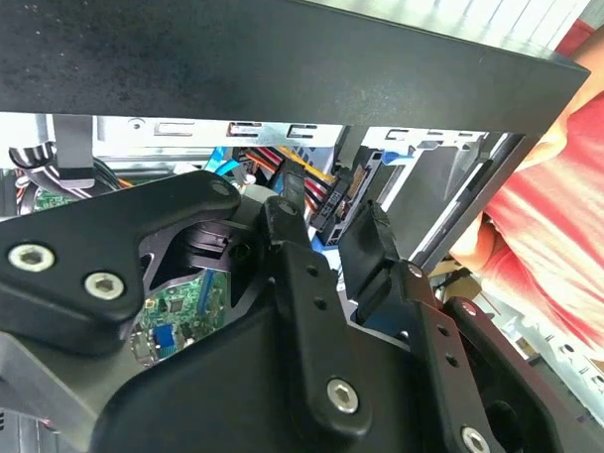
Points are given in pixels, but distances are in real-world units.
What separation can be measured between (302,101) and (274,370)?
8.3 centimetres

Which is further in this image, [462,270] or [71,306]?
[462,270]

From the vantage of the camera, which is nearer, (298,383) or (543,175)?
(298,383)

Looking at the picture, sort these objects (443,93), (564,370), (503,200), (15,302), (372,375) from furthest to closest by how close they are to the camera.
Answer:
(564,370)
(503,200)
(443,93)
(372,375)
(15,302)

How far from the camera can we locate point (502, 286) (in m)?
0.787

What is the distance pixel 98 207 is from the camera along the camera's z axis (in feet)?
0.274

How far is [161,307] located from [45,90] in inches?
15.26

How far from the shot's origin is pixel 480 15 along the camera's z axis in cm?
37.0

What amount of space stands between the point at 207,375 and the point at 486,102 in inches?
6.30

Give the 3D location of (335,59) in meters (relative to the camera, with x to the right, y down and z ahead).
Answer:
(0.010, -0.051, 0.118)

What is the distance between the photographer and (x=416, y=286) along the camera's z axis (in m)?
0.117

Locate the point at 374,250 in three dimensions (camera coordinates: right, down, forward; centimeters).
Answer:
(2.5, 0.8, 13.5)

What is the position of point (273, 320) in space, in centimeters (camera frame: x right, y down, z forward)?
(-0.6, 2.0, 8.5)

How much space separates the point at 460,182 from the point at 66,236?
211 millimetres

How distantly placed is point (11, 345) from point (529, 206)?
734mm

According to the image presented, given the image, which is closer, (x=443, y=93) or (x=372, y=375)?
(x=372, y=375)

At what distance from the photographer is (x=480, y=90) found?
161mm

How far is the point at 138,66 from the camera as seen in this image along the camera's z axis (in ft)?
0.307

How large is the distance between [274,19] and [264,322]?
0.250 feet

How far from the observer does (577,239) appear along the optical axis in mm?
604

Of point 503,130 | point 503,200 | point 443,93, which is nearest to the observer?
point 443,93

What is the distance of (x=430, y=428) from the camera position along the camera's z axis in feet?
0.247

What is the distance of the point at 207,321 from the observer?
0.449 meters
